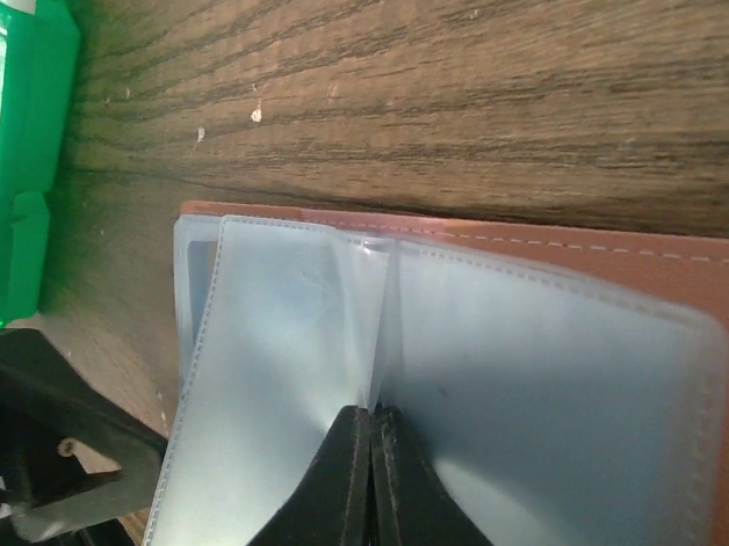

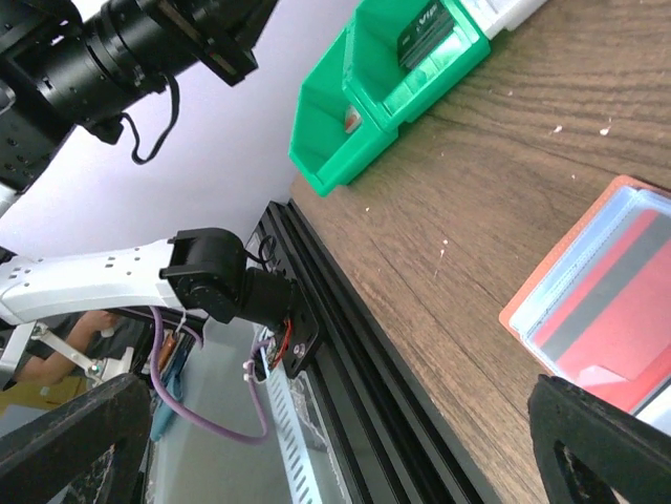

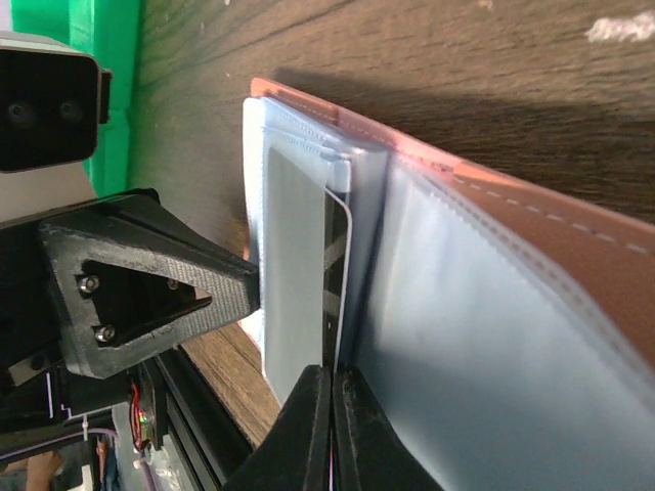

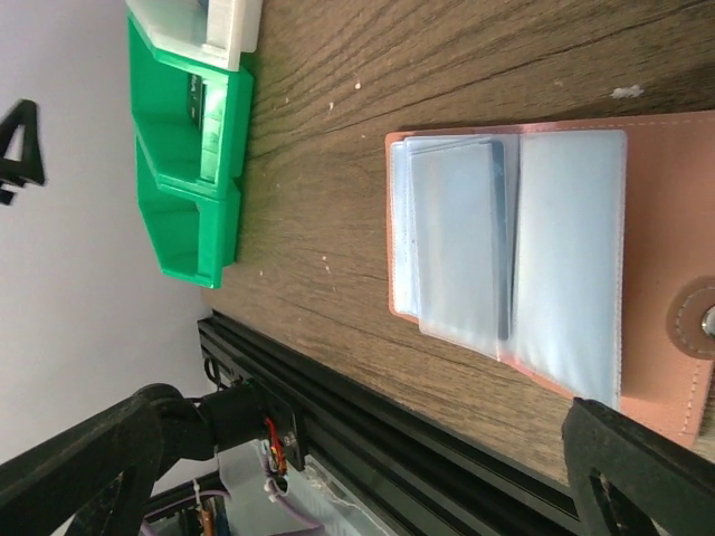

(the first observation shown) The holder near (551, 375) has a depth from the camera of three inches.
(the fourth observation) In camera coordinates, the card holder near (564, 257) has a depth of six inches.
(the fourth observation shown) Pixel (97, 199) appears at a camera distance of twenty-six inches.
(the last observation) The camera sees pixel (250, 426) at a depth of eighteen inches.
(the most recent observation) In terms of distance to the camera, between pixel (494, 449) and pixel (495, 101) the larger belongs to pixel (494, 449).
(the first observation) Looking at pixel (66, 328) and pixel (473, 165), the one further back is pixel (66, 328).
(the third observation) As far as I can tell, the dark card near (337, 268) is four inches from the camera.
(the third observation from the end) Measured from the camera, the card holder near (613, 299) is eight inches away.
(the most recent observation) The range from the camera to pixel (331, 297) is thirteen inches.
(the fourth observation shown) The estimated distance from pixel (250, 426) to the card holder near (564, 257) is sixteen inches.
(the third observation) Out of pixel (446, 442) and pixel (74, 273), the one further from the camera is pixel (74, 273).
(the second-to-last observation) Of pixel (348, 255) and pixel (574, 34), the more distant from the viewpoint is pixel (348, 255).
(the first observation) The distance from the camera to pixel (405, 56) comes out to four inches.
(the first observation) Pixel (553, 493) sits three inches from the camera.
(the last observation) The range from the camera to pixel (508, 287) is seven inches.
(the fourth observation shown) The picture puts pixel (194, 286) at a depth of twenty-nine inches.
